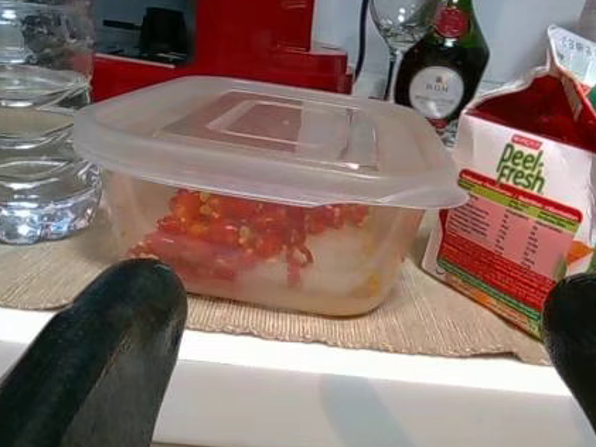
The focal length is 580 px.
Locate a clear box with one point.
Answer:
(259,190)

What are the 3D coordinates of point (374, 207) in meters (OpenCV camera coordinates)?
(0.024, -0.005, 0.180)

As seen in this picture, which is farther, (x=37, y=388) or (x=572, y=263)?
(x=572, y=263)

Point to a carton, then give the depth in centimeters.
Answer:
[564, 190], 20.0 centimeters

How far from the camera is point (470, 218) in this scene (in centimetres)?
22.7

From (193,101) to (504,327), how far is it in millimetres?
167

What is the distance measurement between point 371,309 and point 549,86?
4.07 inches

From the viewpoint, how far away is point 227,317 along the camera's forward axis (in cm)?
20.3

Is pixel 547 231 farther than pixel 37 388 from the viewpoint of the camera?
Yes

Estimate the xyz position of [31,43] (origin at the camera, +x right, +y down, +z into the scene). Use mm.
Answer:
(-91, -62, 203)

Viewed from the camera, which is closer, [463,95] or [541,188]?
[541,188]

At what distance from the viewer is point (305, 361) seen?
0.188 meters

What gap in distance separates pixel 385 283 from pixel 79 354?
0.151 m

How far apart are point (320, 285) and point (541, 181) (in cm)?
8.9

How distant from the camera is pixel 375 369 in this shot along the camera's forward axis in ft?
0.618

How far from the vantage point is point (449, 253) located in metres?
0.237

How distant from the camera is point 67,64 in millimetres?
215

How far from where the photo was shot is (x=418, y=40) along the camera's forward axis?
571 mm

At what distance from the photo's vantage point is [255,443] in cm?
19.6
